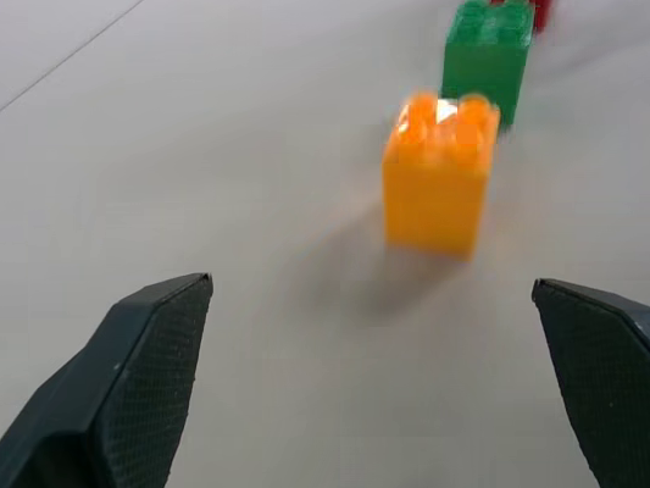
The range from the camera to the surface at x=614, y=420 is 0.071 m.
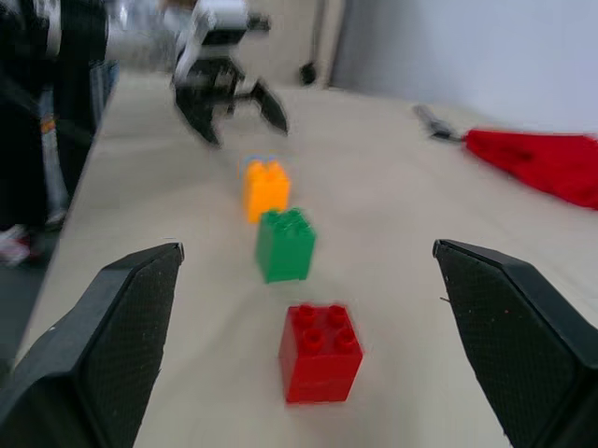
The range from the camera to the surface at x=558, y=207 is 0.453 m.
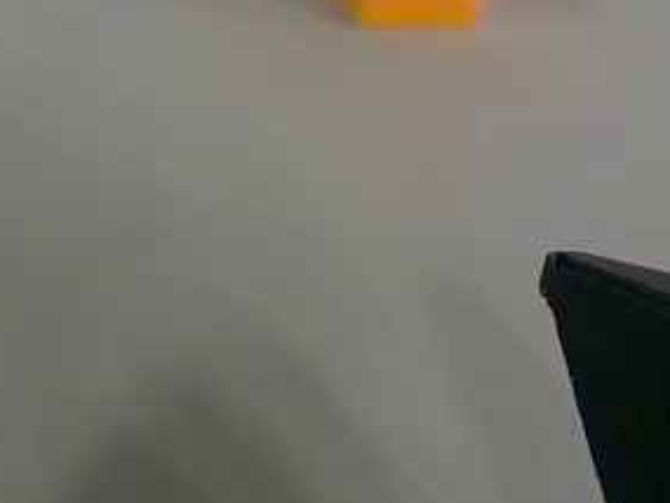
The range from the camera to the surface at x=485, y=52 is 0.227 m.
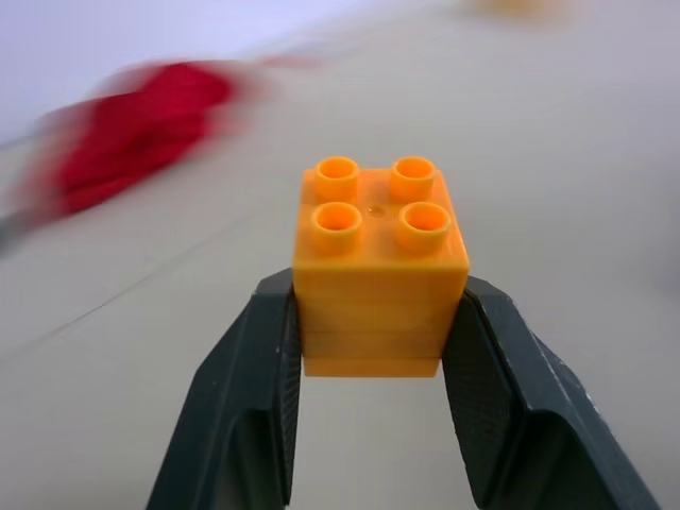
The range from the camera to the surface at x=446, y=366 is 0.089 m.
